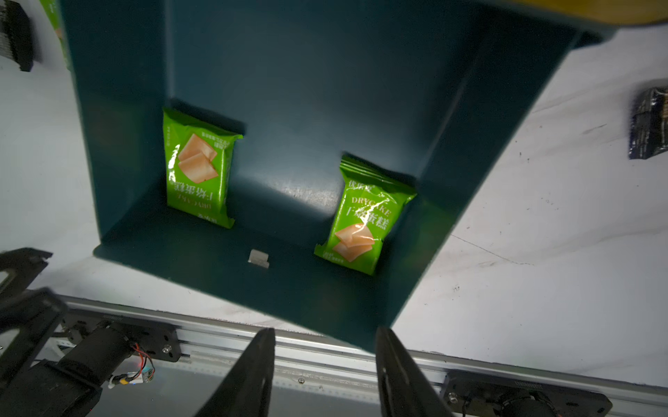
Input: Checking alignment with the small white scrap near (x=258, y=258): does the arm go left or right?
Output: Left
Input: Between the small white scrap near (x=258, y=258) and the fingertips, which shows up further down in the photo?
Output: The fingertips
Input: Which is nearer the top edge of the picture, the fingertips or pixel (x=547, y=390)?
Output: The fingertips
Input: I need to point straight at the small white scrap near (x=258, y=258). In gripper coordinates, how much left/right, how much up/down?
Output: 0.060 meters to the left / 0.038 meters down
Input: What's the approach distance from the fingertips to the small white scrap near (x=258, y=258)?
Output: About 0.100 meters
